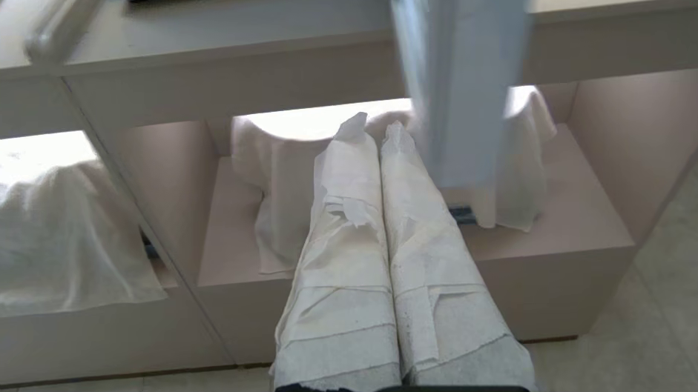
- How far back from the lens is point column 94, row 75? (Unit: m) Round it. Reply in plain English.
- Relative to the camera, point column 94, row 75 sits at a depth of 0.53 m.
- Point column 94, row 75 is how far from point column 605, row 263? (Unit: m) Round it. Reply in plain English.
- The straight-line distance between point column 605, row 263 and point column 94, row 75 is 0.91 m.
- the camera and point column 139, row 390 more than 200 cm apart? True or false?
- false
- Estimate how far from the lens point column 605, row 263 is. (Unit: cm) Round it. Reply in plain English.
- Measured from the camera, point column 605, row 263 is 92 cm away.
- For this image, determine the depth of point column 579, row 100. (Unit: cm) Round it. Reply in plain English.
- Measured from the camera, point column 579, row 100 is 104 cm away.
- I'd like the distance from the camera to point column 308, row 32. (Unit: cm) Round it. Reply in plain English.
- From where the picture was taken, point column 308, row 32 is about 52 cm away.
